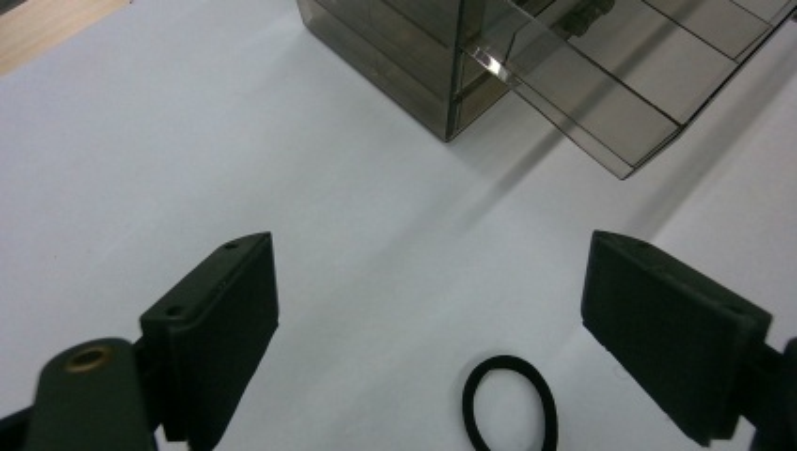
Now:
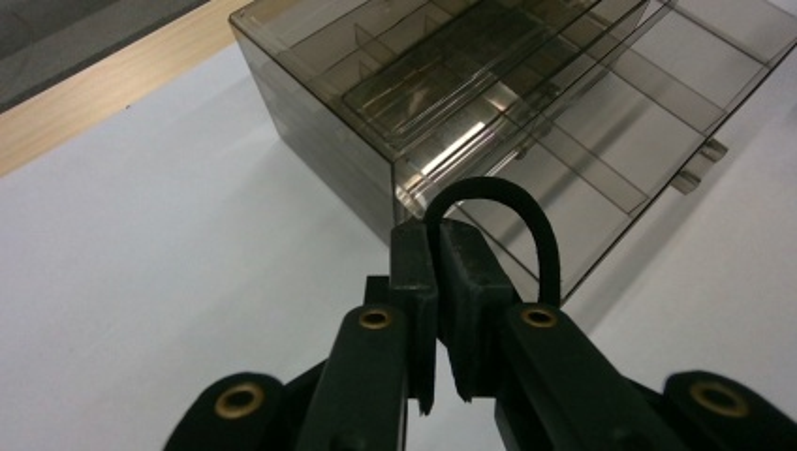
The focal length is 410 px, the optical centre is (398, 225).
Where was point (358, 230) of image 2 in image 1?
[397, 119]
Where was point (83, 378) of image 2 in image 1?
[104, 279]
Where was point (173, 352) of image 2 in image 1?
[200, 250]
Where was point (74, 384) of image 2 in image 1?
[95, 284]
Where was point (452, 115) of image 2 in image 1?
out of view
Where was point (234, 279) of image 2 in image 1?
[262, 174]
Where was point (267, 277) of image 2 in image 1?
[299, 171]
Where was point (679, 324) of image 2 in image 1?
[771, 208]
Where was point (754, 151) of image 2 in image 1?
out of view
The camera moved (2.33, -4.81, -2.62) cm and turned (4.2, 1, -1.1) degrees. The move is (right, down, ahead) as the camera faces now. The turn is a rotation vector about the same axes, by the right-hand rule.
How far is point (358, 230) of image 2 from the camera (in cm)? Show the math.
Same point in image 1: (397, 119)
Lens distortion: small
With the camera's turn undone = (397, 119) rotated by (-4.2, -1, 1.1) degrees = (392, 150)
Parallax in y = 150 - 230 = -80 px
Pixels from centre = 150 - 225 = -75 px
Depth = (focal length × move down - pixels from centre × move ahead) / parallax = (410 × (-4.81) - (-75) × (-2.62)) / (-80) = (-1972.1 - 196.5) / (-80) = -2168.6 / (-80) = 27.1 cm
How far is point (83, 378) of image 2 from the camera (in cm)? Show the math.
Same point in image 1: (104, 279)
Lens distortion: small
With the camera's turn undone = (104, 279) rotated by (-4.2, -1, 1.1) degrees = (88, 305)
Parallax in y = 305 - 378 = -73 px
Pixels from centre = 305 - 225 = 80 px
Depth = (focal length × move down - pixels from centre × move ahead) / parallax = (410 × (-4.81) - 80 × (-2.62)) / (-73) = (-1972.1 - (-209.6)) / (-73) = -1762.5 / (-73) = 24.1 cm
